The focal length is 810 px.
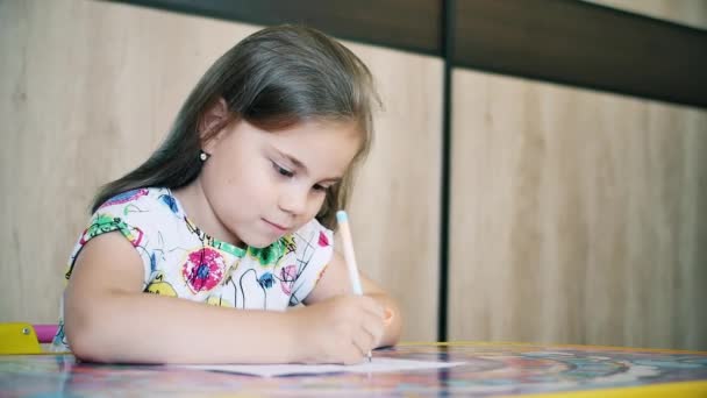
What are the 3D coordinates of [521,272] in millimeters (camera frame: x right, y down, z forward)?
(532, 234, 2566)

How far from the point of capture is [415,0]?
2357 millimetres

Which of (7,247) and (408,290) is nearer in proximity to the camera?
(7,247)

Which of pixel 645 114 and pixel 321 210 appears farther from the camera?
pixel 645 114

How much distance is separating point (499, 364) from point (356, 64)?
494 millimetres

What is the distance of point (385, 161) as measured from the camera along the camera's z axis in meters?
2.30

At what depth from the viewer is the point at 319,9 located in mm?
2158

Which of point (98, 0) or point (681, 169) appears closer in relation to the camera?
point (98, 0)

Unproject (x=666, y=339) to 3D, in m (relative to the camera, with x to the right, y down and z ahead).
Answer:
(1.12, 0.50, 2.89)

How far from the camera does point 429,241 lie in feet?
7.82

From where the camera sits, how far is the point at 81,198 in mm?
1824

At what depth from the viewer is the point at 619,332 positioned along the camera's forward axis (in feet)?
9.11

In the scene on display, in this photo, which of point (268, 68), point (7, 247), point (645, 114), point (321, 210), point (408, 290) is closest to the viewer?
point (268, 68)

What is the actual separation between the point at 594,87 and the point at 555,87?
0.61 ft

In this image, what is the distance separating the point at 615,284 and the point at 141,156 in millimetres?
1693

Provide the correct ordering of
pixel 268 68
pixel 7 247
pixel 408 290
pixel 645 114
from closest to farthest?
pixel 268 68, pixel 7 247, pixel 408 290, pixel 645 114

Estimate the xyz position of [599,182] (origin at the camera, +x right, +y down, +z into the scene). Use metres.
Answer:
(0.83, -0.06, 2.73)

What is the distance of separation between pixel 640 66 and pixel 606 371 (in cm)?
237

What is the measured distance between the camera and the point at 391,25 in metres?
2.31

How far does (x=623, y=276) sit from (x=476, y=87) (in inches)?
34.7

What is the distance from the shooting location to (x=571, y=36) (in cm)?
266

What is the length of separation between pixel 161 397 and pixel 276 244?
70cm

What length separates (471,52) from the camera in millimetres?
2463
